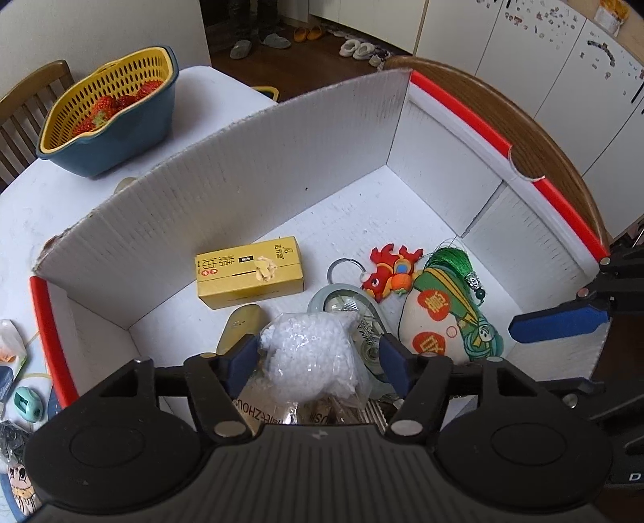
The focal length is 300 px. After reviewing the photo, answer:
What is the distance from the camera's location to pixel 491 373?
8.3 cm

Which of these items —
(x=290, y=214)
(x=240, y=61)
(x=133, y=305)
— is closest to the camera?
(x=133, y=305)

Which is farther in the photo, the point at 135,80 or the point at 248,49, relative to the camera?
the point at 248,49

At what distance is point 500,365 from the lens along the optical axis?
0.087m

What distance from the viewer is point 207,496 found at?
39 millimetres

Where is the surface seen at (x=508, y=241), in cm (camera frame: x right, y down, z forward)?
(14.6, -2.1, 19.8)

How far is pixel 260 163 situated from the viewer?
17.7 centimetres

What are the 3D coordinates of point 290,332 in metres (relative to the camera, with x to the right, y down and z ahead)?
(-0.014, 0.031, 0.142)

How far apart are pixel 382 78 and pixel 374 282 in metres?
0.149

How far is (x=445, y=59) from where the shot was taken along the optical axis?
4.396 ft

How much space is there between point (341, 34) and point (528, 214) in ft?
7.893

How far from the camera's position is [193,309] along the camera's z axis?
0.213 m

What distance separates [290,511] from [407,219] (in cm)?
24.6

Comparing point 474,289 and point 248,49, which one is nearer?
point 474,289

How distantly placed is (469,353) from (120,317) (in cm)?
24.1

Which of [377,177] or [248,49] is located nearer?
[377,177]

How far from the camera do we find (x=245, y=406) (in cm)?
15.8

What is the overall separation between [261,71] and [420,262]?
1.911 m

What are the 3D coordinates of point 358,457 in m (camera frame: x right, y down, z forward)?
(0.008, 0.036, 0.049)

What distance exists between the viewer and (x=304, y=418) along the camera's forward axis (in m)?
0.145

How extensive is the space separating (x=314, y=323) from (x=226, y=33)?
2.387 meters

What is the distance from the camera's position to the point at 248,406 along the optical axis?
0.158 m

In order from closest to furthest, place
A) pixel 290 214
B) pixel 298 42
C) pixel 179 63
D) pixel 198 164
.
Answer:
pixel 198 164 → pixel 290 214 → pixel 179 63 → pixel 298 42
